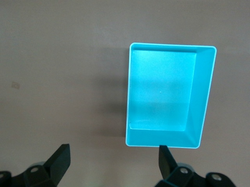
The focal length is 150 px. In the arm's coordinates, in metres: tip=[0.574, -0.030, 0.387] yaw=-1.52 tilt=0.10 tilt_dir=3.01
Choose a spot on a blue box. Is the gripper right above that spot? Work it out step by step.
Blue box: at (203, 97)
Where the gripper would land: (123, 88)
Error right in the image: about 0.241 m
Error up in the image: about -0.016 m
Image right, in the arm's axes = (cos(yaw), sin(yaw)) = (cos(-1.52), sin(-1.52)) = (0.051, -0.999)
Image up, in the arm's axes = (-sin(yaw), cos(yaw)) = (0.999, 0.051)
Move = error right * image right + error up * image up = 0.241 * (0.051, -0.999) + (-0.016) * (0.999, 0.051) = (-0.004, -0.242) m
Goal = tip + move = (0.574, -0.030) + (-0.004, -0.242) = (0.570, -0.272) m
Length of the move = sqrt((-0.004)^2 + (-0.242)^2) = 0.242 m
Lined up (within 0.02 m)? 0.242 >= 0.02, so no
